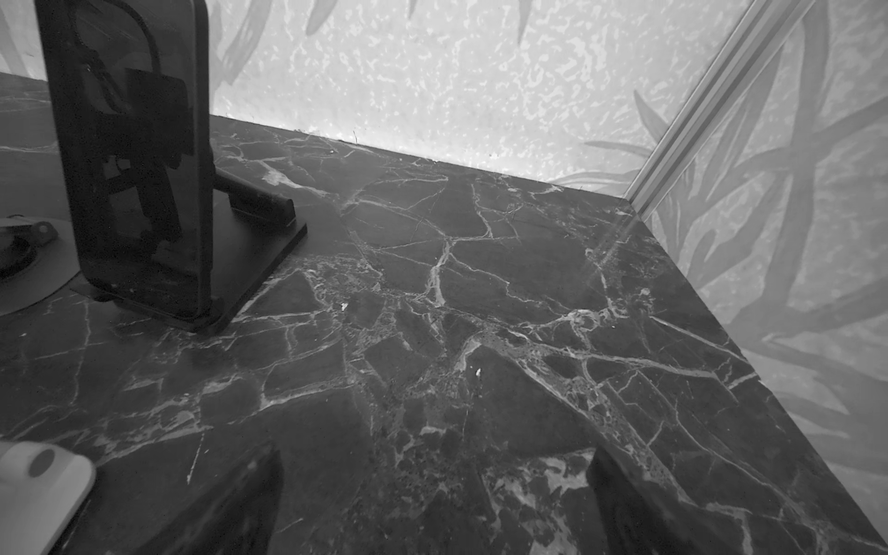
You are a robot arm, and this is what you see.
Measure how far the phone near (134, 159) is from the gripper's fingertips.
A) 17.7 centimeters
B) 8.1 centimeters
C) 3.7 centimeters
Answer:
A) 17.7 centimeters
